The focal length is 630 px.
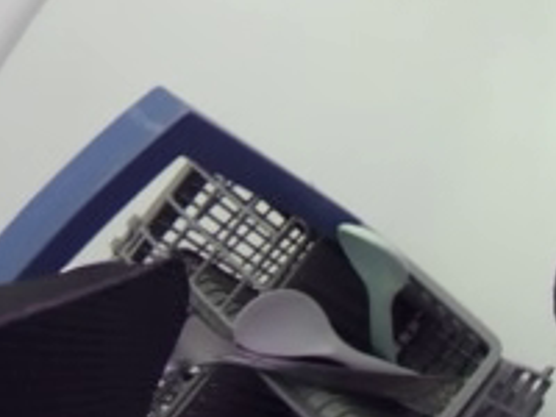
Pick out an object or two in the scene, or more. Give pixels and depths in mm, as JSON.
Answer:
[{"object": "blue handle", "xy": [107, 179], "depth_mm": 141}, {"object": "basket", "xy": [462, 396], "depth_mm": 175}, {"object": "spoon", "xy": [298, 326], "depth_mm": 215}]

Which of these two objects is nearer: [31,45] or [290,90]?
[290,90]

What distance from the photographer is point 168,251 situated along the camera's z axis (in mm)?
250

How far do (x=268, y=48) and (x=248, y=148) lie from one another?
298mm

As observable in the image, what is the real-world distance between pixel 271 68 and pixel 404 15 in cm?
10.0

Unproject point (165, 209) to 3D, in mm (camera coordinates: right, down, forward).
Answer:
(-47, 1, 259)

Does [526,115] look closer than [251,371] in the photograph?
No

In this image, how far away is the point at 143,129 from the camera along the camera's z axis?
0.146 m

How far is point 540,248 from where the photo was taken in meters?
0.294

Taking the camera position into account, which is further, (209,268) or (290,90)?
(290,90)

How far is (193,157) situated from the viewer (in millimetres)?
150

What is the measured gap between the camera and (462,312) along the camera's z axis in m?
0.182

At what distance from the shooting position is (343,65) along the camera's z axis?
40.2 cm

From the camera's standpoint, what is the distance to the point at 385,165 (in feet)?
1.170

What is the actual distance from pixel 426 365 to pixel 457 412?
0.117 metres

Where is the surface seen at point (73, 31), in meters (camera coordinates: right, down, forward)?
(-0.207, -0.167, 0.586)

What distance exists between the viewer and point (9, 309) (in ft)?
0.216

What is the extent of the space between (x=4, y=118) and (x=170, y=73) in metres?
0.217
